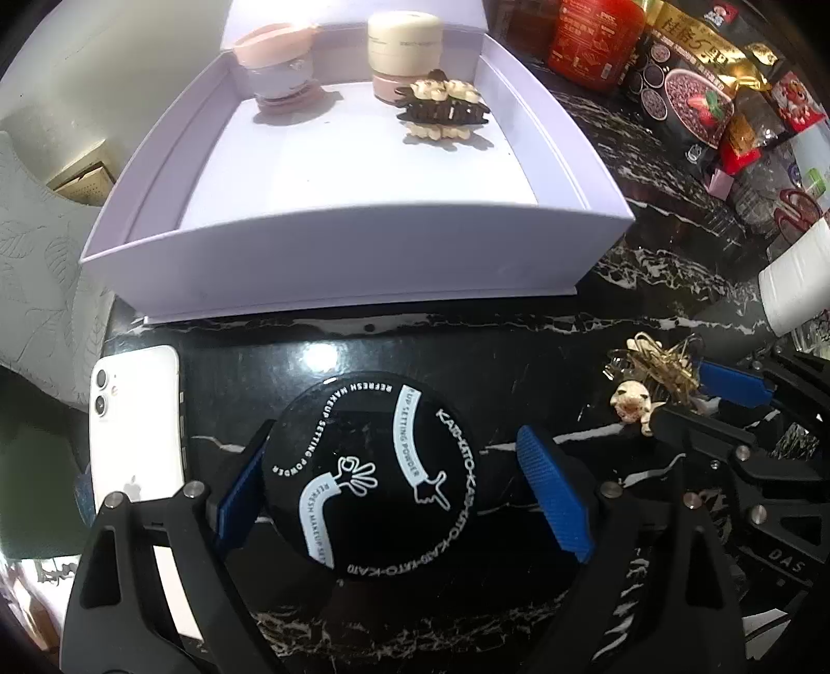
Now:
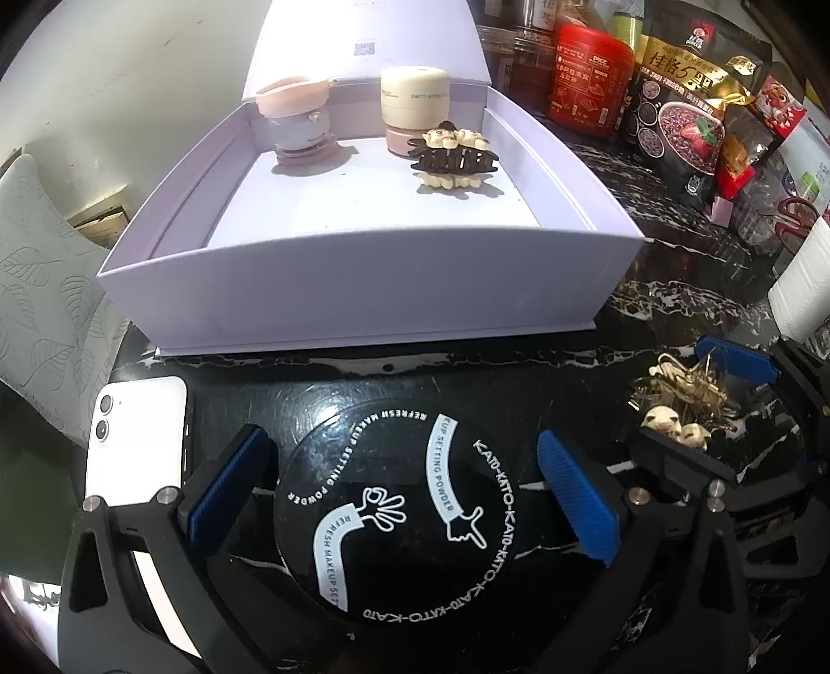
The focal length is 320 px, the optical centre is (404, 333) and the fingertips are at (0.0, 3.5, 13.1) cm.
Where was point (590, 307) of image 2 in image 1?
[573, 275]
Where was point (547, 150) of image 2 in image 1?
[542, 109]
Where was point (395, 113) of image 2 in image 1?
[382, 60]
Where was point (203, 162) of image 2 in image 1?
[180, 122]
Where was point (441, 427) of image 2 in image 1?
[406, 398]
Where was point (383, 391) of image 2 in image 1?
[363, 354]
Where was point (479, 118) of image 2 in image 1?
[472, 66]
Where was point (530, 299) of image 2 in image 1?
[513, 267]
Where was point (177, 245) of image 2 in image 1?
[156, 217]
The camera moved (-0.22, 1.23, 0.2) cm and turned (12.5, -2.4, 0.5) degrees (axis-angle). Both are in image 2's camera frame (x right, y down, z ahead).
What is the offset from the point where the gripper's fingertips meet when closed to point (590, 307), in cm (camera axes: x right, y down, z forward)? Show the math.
In image 1: (573, 275)
Lens distortion: too large to triangulate
Depth ≈ 12.0 cm
Right of the camera ≈ 8.0 cm
Down from the camera ≈ -1.1 cm
From the fingertips = (right, down, depth) − fingertips = (8.0, -1.1, 12.0) − (0.0, 3.5, 13.1) = (8.0, -4.6, -1.1) cm
Is that point where the fingertips would close? no
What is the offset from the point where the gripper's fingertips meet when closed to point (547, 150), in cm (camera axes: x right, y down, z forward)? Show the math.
In image 1: (542, 109)
Lens distortion: too large to triangulate
Depth ≈ 14.6 cm
Right of the camera ≈ 8.1 cm
Down from the camera ≈ -10.4 cm
From the fingertips = (right, down, depth) − fingertips = (8.1, -10.4, 14.6) − (0.0, 3.5, 13.1) = (8.1, -13.9, 1.5) cm
Is that point where the fingertips would close? no
